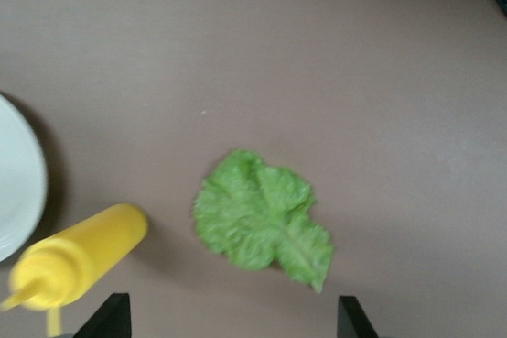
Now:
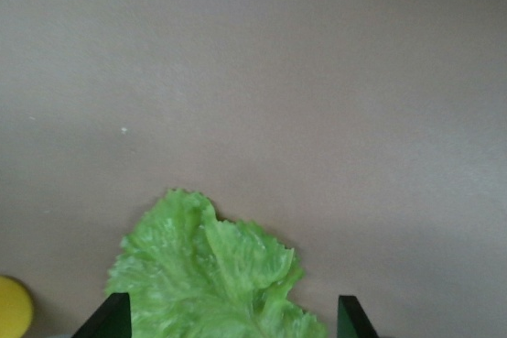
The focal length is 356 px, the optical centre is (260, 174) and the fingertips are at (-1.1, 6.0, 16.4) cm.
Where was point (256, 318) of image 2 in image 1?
[286, 227]
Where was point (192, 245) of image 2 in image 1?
[247, 183]
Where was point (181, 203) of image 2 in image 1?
[241, 158]
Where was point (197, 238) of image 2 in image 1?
[250, 179]
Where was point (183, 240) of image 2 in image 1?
[242, 180]
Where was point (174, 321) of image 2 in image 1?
[235, 230]
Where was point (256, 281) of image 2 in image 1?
[287, 205]
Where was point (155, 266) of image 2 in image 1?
[224, 196]
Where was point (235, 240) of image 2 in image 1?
[276, 179]
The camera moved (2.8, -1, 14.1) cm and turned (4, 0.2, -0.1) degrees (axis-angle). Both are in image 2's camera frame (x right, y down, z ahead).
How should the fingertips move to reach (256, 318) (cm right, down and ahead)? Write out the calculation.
In image 1: (286, 227)
Lens distortion: small
Without the rotation = (286, 227) rotated by (-4, -0.2, 0.1) degrees = (285, 253)
Disparity in y = 253 − 318 = -65 px
Pixels from centre = 253 − 174 = 79 px
Depth = (focal length × move down − pixels from centre × move ahead) / disparity = (356 × (-1) − 79 × 14.1) / (-65) = (-356 − 1113.9) / (-65) = -1469.9 / (-65) = 22.6 cm
Right of the camera = (x − centre x) × depth / focal length = (256 − 260) × 22.6 / 356 = -0.3 cm
Down from the camera = (y − centre y) × depth / focal length = (318 − 174) × 22.6 / 356 = 9.1 cm
From the fingertips = (right, down, depth) − fingertips = (-0.3, 9.1, 22.6) − (-1.1, 6.0, 16.4) = (0.8, 3.1, 6.2) cm
Between the fingers? no
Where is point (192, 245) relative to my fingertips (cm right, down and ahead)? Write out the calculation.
In image 1: (247, 183)
Lens distortion: small
Without the rotation = (247, 183) rotated by (-4, -0.2, 0.1) degrees = (246, 208)
Disparity in x = 246 − 192 = 54 px
Pixels from centre = 246 − 260 = -14 px
Depth = (focal length × move right − pixels from centre × move ahead) / disparity = (356 × 2.8 − (-14) × 14.1) / 54 = (996.8 − (-197.4)) / 54 = 1194.2 / 54 = 22.1 cm
Right of the camera = (x − centre x) × depth / focal length = (192 − 260) × 22.1 / 356 = -4.2 cm
Down from the camera = (y − centre y) × depth / focal length = (245 − 174) × 22.1 / 356 = 4.4 cm
From the fingertips = (right, down, depth) − fingertips = (-4.2, 4.4, 22.1) − (-1.1, 6.0, 16.4) = (-3.1, -1.6, 5.7) cm
Between the fingers? no
